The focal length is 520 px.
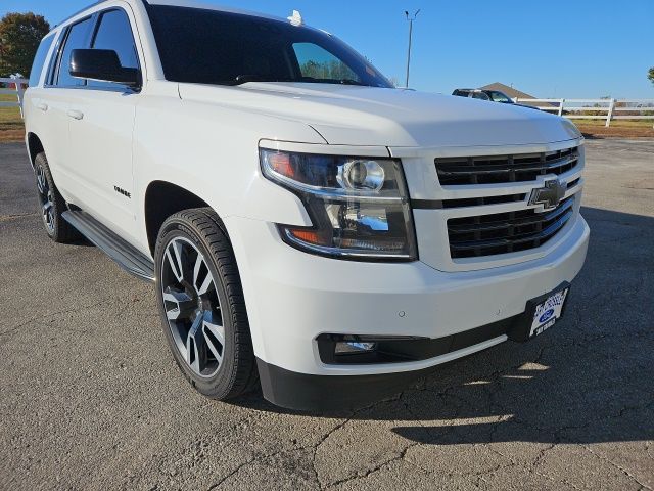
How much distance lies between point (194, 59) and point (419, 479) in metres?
2.49

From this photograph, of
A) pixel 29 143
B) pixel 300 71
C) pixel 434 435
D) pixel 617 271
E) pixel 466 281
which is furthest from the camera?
pixel 29 143

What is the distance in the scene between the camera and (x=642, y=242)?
534cm

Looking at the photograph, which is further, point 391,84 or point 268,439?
point 391,84

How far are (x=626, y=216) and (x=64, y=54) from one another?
261 inches

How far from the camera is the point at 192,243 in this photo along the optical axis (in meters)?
2.29

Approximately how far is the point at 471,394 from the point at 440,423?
1.04ft

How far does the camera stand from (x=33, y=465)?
2.02 m

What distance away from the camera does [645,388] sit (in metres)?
2.65

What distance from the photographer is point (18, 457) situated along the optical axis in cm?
206

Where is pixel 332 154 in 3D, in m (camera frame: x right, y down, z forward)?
(0.02, -0.32, 1.80)

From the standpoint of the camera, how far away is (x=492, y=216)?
2029mm

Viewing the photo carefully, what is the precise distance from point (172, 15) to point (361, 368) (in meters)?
2.47

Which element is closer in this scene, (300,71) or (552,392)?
(552,392)

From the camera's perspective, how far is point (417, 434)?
2271 mm

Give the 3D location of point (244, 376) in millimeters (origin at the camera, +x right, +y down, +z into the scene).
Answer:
(-348, 555, 2184)

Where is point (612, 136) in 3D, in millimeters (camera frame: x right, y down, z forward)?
(13185, -5024, 23828)

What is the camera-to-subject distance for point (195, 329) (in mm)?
2457

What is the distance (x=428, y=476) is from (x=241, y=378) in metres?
0.85

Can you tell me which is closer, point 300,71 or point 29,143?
point 300,71

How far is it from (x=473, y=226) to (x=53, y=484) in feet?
6.09

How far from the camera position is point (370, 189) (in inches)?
71.5

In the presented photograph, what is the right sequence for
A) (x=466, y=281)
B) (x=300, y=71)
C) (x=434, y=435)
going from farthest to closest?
(x=300, y=71) > (x=434, y=435) > (x=466, y=281)
